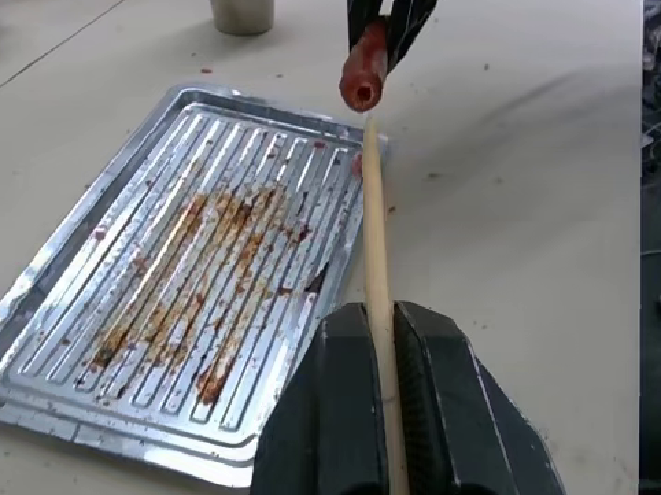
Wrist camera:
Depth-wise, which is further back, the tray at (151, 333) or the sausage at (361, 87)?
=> the tray
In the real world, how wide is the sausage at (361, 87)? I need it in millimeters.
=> 15 mm
